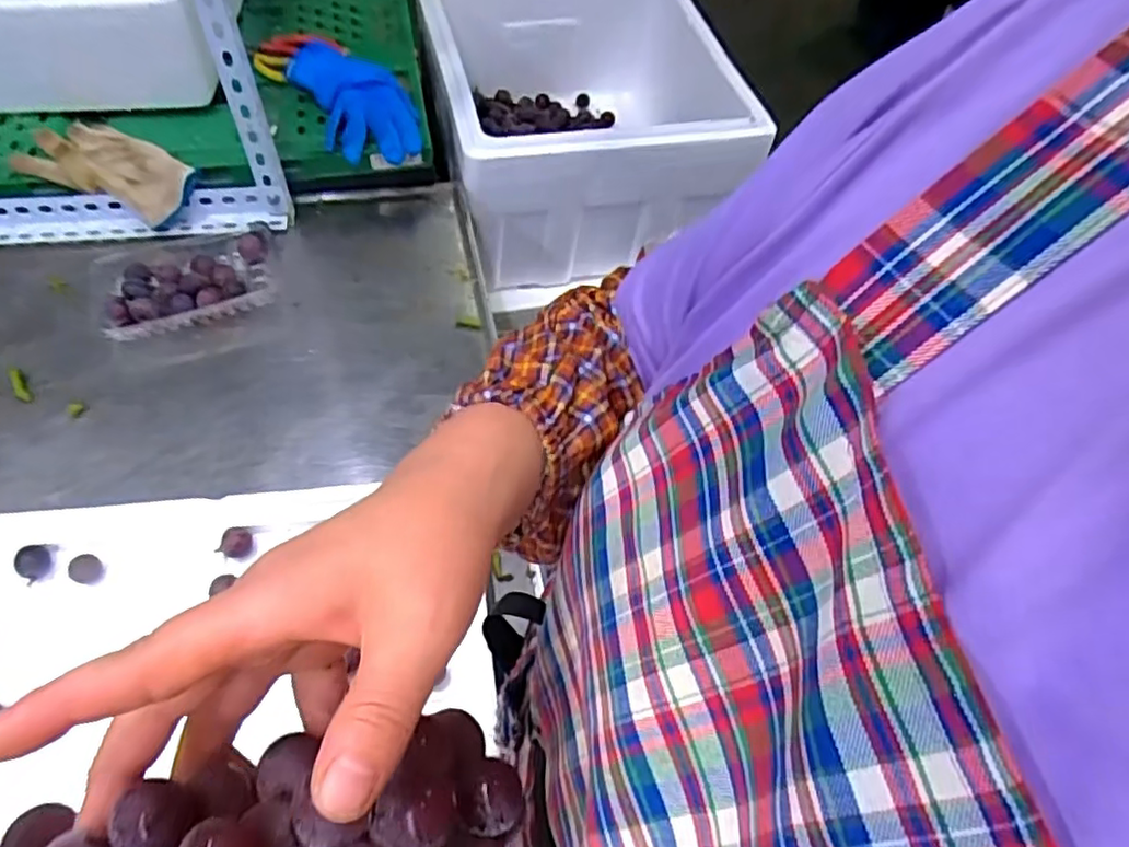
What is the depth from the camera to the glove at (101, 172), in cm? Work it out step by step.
Edges: (34, 137), (184, 199)
Actual size across the view ≈ 17.8 cm
Apparent size = √((184 − 34)² + (199 − 137)²) = 162 px
Focal length ≈ 700 px
Depth = focal length × actual size ÷ apparent size = 700 × 17.8 ÷ 162 = 76.9 cm
